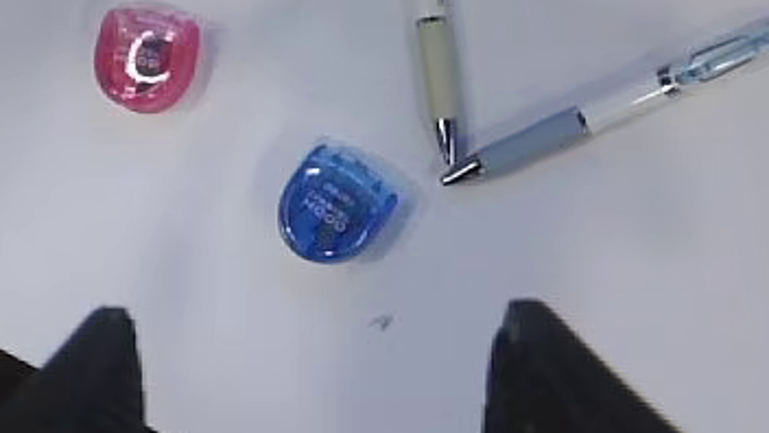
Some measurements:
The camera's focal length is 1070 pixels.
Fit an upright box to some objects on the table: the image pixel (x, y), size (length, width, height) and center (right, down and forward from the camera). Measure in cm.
1. blue plastic sharpener: [335, 204], [4.1, 3.7, 2.0], [-1.8, -0.3, 39.5] cm

